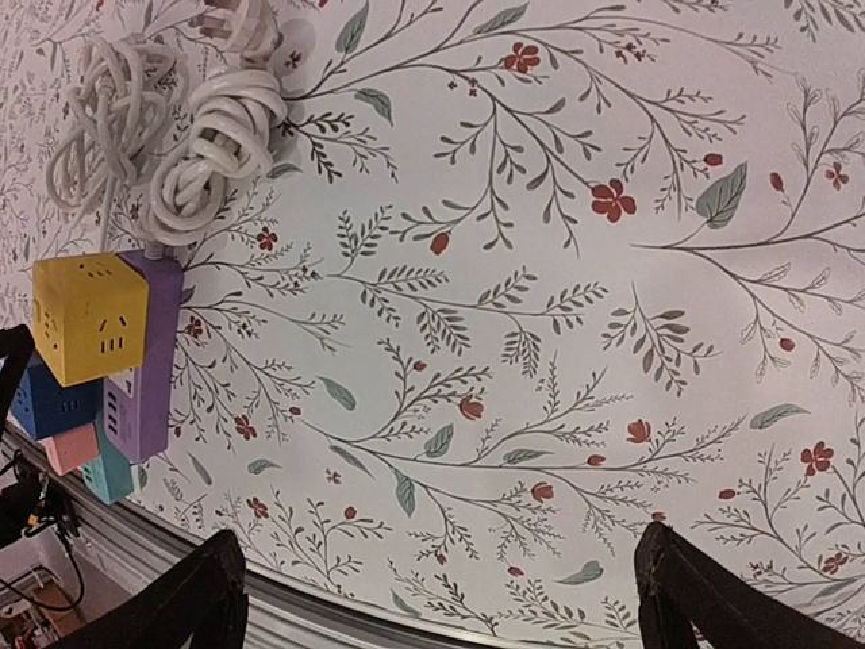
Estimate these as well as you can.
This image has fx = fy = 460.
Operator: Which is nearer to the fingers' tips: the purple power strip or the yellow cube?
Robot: Pretty sure it's the yellow cube.
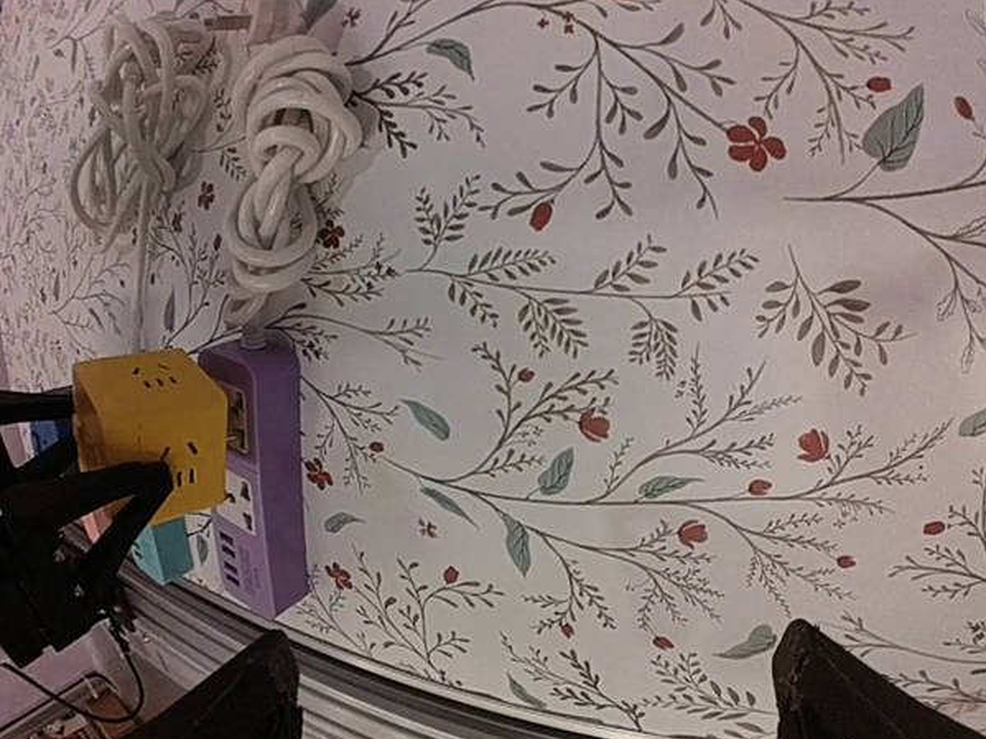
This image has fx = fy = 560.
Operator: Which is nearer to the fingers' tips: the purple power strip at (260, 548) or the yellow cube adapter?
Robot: Pretty sure it's the yellow cube adapter.
